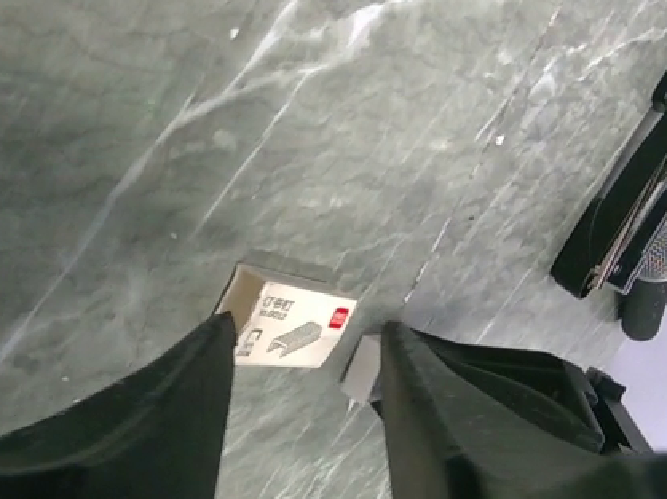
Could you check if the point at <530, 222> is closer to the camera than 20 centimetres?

No.

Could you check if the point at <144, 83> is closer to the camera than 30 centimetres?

Yes.

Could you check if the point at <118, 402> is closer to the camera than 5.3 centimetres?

No.

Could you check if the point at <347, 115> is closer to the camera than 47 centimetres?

Yes.

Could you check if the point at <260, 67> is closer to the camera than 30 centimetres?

Yes.

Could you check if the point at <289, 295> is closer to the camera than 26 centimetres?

Yes.

